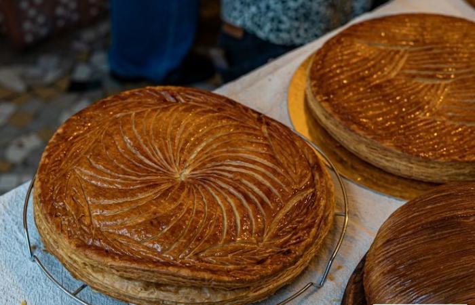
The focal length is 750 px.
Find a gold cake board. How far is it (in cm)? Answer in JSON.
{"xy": [340, 152], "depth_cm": 86.3}
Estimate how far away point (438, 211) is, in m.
0.677
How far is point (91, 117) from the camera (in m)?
0.801
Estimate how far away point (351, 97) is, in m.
0.868
